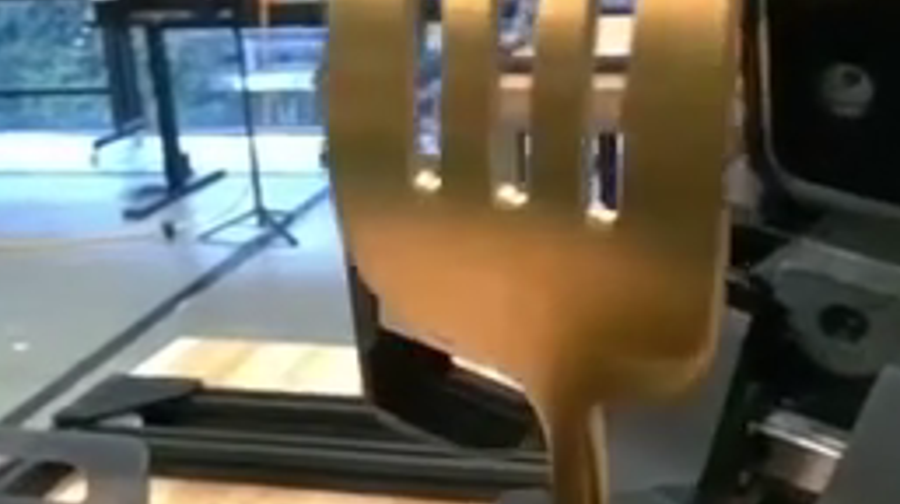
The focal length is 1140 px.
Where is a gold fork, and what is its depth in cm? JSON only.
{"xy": [565, 288], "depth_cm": 8.3}
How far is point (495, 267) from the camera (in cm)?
8.4
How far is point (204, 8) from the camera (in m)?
3.987
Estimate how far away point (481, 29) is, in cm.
7.9
